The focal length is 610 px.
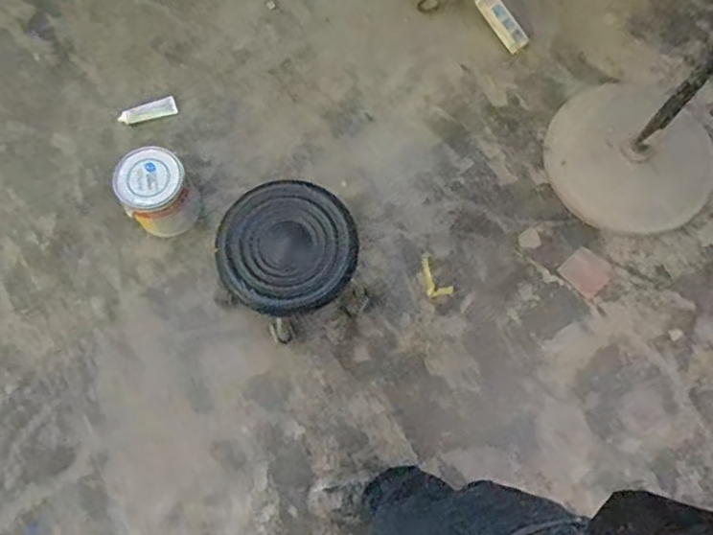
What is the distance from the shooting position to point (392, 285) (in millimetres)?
1405

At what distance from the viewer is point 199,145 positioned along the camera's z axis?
1520 millimetres

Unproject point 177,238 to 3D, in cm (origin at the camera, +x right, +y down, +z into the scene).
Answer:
(-41.4, -6.8, 140.8)

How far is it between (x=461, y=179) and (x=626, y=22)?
67.1 centimetres

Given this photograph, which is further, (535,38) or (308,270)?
(535,38)

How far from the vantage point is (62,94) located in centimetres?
154.0

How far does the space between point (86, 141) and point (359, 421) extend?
3.130 ft

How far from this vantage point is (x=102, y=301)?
1.396 meters

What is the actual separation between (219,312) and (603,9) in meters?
1.306

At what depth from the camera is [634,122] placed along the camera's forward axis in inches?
58.27

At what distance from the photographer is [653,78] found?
1.562 m

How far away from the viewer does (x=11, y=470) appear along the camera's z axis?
1.278m

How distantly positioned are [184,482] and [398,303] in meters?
0.600

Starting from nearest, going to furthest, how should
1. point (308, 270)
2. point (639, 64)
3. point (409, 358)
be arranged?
point (308, 270) < point (409, 358) < point (639, 64)

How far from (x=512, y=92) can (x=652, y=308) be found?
2.071 feet

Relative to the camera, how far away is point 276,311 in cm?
121.9

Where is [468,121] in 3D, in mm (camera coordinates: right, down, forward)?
(284, -371, 1544)

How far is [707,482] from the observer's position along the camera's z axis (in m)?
1.267

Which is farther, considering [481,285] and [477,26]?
[477,26]

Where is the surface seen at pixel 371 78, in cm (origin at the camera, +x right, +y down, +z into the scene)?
(3.9, -49.3, 158.3)

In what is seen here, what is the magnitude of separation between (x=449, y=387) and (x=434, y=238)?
35.4 cm

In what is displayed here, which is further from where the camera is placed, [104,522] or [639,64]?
[639,64]

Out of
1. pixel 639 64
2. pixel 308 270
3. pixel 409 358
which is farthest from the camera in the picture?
pixel 639 64
